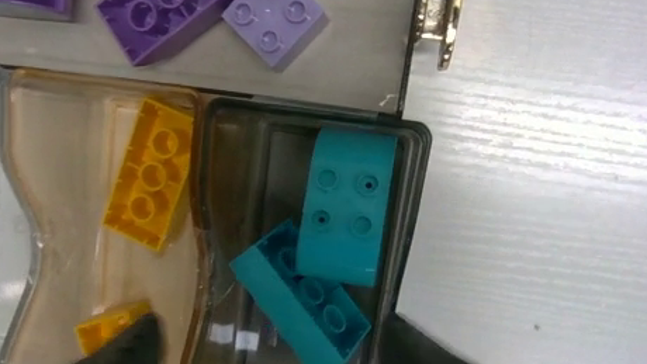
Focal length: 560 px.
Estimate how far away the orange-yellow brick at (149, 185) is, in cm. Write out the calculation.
Actual span ≈ 6.2 cm
Edges: (132, 237), (175, 109)
Span in the image = √((175 − 132)² + (237 − 109)²) = 135 px
Depth = focal length × actual span / span in the image = 560 × 6.2 / 135 = 25.7 cm
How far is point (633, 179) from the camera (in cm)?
22.8
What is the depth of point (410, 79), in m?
0.240
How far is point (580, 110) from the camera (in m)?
0.228
